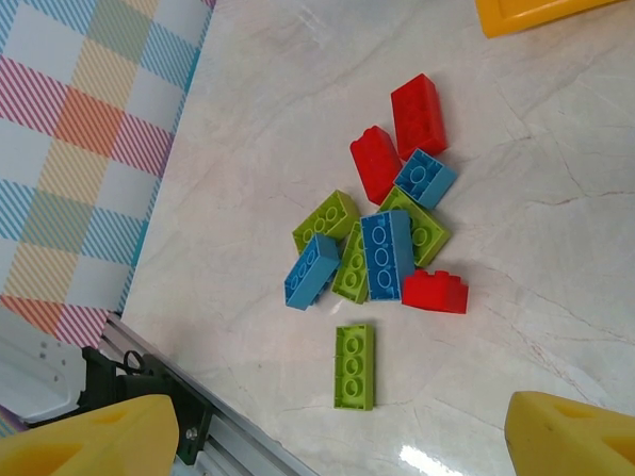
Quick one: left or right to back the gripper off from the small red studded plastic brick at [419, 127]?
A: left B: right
A: left
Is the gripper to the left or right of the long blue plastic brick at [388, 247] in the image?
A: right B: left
B: left
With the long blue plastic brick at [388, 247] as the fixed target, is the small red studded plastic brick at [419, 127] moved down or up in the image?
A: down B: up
A: down
